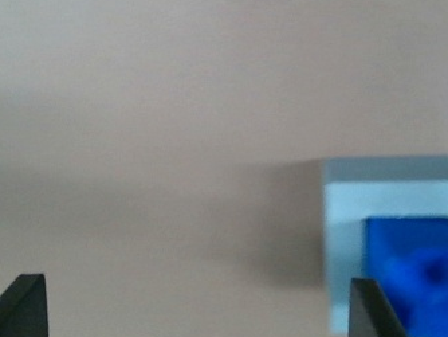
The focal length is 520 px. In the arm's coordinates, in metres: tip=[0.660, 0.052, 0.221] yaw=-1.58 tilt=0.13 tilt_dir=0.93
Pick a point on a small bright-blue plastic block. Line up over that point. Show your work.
Small bright-blue plastic block: pixel (435, 279)
Where the gripper would land: (260, 155)
Gap right in the image ~ 0.090 m
Gap up in the image ~ -0.038 m
Image right, in the arm's axes = (cos(yaw), sin(yaw)) = (cos(-1.58), sin(-1.58)) = (-0.009, -1.000)
Image up, in the arm's axes = (-sin(yaw), cos(yaw)) = (1.000, -0.009)
Move = gap right * image right + gap up * image up = 0.090 * (-0.009, -1.000) + (-0.038) * (1.000, -0.009) = (-0.039, -0.090) m
Target = tip + move = (0.660, 0.052) + (-0.039, -0.090) = (0.621, -0.038) m
Length of the move = sqrt((-0.039)**2 + (-0.090)**2) = 0.098 m
Already lined up (within 0.02 m)? 0.098 >= 0.02, so no
